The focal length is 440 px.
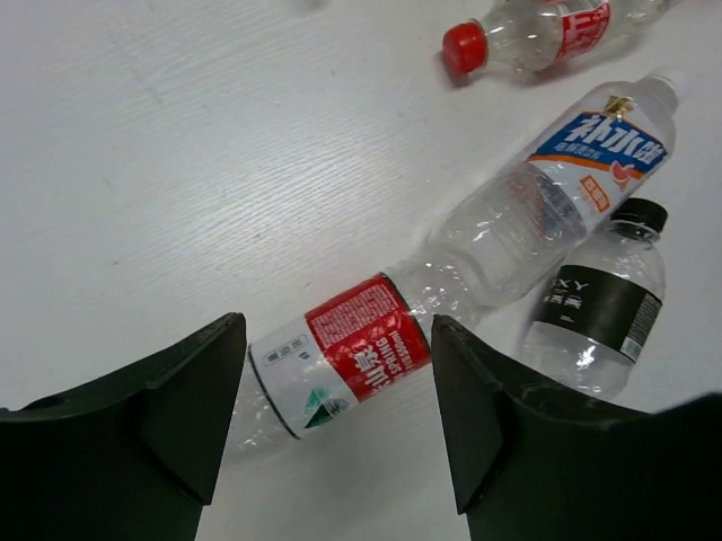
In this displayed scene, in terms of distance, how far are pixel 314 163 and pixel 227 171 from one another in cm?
5.8

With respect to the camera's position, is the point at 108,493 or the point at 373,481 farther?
the point at 373,481

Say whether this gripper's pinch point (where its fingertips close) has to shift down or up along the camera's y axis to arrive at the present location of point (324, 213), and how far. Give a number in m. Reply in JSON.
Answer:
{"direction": "up", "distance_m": 0.058}

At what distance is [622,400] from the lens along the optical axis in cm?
32.3

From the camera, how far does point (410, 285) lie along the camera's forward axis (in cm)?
24.9

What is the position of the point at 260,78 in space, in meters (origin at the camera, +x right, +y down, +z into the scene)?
(-0.062, -0.132, 0.296)

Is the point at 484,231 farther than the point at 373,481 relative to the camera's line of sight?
No

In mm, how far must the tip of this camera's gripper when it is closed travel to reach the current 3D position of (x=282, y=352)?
100

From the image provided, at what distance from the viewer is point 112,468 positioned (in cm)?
6.9

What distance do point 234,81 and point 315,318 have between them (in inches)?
6.68

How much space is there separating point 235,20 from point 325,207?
140mm

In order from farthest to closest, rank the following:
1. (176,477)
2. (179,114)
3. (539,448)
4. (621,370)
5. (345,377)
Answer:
1. (179,114)
2. (621,370)
3. (345,377)
4. (176,477)
5. (539,448)

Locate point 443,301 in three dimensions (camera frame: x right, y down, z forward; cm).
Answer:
(5.1, 1.5, 24.9)

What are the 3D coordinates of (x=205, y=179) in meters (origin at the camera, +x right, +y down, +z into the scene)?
(-0.096, -0.063, 0.290)

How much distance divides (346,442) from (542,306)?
161 mm

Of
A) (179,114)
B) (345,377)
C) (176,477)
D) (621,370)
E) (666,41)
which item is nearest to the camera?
(176,477)

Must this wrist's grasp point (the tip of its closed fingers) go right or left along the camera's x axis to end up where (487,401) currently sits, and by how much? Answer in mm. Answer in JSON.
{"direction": "right", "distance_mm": 32}

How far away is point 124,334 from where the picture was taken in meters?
0.281

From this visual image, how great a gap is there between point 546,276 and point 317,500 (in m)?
0.223

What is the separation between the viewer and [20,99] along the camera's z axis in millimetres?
276

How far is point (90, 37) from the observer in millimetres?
283

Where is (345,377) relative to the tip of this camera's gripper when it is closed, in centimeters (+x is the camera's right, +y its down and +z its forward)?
(0.2, 3.8, 8.7)

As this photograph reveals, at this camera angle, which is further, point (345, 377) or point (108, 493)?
point (345, 377)

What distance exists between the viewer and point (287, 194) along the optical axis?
0.296m

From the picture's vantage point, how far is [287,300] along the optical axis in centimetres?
29.5

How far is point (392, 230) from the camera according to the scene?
30.5 centimetres

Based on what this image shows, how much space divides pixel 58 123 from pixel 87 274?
0.098 metres
